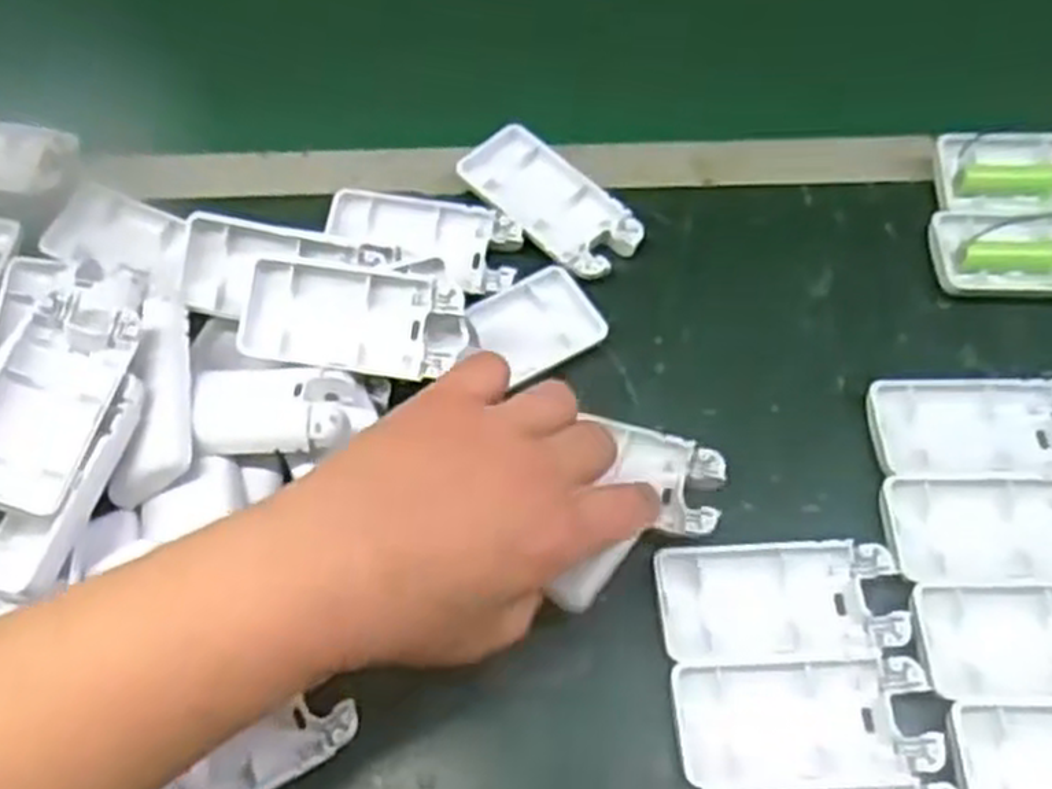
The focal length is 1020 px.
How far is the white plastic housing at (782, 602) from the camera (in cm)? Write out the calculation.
Edges: (661, 628), (909, 615)
True span ≈ 9.9 cm
Span in the image = √((909 − 661)² + (628 − 615)²) = 248 px
Distance = focal length × true span ÷ span in the image = 1020 × 9.9 ÷ 248 = 40.7 cm
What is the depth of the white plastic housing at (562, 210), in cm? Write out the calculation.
Edges: (484, 141), (629, 257)
True span ≈ 9.3 cm
Span in the image = √((629 − 484)² + (257 − 141)²) = 186 px
Distance = focal length × true span ÷ span in the image = 1020 × 9.3 ÷ 186 = 51.0 cm
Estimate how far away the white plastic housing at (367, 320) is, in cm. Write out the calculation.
Edges: (244, 305), (470, 338)
True span ≈ 10.0 cm
Span in the image = √((470 − 244)² + (338 − 305)²) = 228 px
Distance = focal length × true span ÷ span in the image = 1020 × 10.0 ÷ 228 = 44.7 cm
